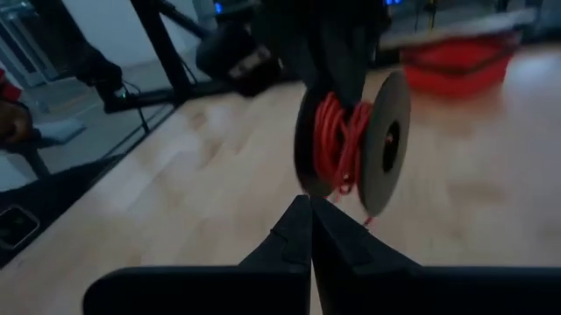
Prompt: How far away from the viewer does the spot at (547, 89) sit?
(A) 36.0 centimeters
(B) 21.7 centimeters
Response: A

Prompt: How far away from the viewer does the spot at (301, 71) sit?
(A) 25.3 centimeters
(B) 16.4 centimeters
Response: B

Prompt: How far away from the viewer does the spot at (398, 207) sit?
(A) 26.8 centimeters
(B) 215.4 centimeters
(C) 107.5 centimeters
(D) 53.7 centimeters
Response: A

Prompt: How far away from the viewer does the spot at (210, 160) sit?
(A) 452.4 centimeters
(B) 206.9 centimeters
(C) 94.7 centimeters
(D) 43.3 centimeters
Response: D

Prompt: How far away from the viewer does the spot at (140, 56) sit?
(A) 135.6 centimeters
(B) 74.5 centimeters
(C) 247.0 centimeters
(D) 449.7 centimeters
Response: D

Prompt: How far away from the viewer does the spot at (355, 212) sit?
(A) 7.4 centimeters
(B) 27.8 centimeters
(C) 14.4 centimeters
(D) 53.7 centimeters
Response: B

